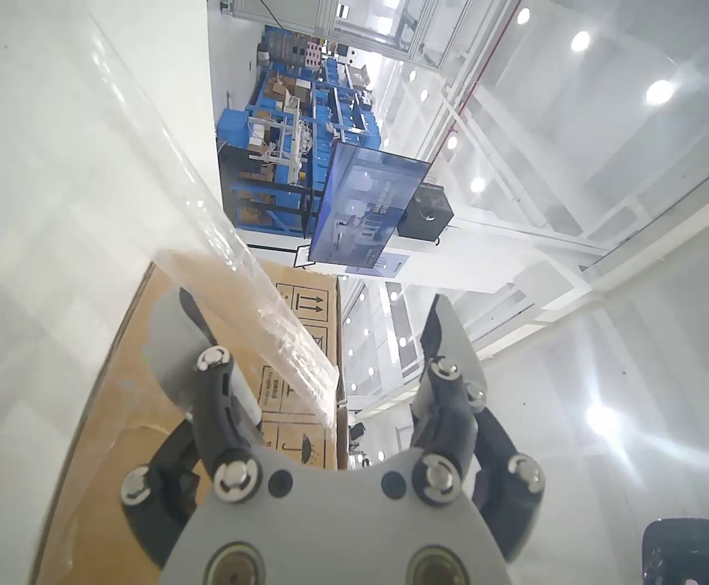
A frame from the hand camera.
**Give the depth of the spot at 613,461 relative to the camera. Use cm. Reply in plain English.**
347cm or so.

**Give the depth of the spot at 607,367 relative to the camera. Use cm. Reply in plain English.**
388cm or so.

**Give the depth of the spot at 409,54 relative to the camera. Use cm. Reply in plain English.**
247cm or so.

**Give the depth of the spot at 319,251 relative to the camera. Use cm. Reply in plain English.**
296cm or so.

